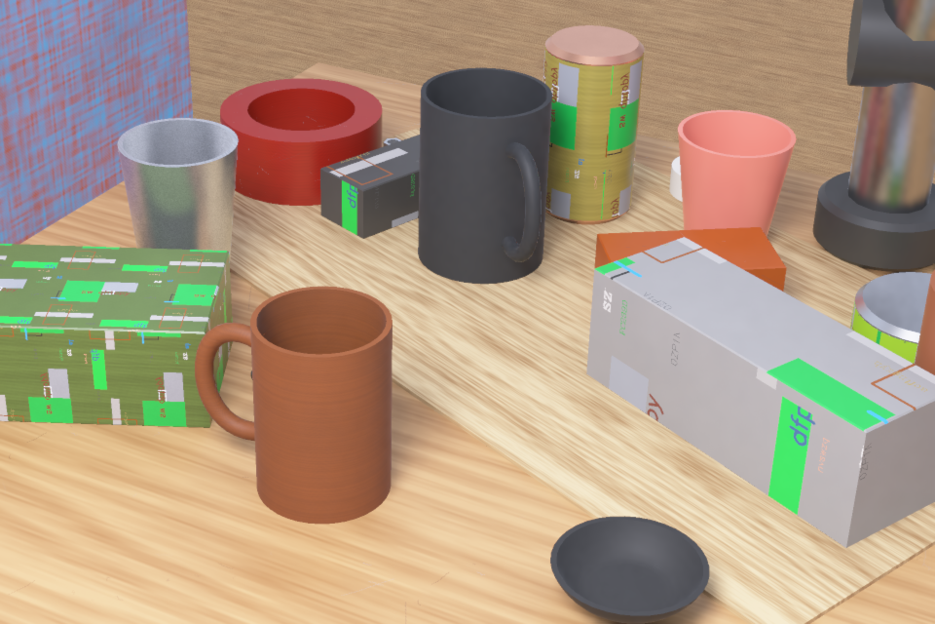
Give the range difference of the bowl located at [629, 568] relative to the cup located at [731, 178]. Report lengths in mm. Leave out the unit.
-255

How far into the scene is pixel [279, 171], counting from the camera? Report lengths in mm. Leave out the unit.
1167

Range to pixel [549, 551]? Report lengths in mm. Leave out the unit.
856

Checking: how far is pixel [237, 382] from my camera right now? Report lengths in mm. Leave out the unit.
984

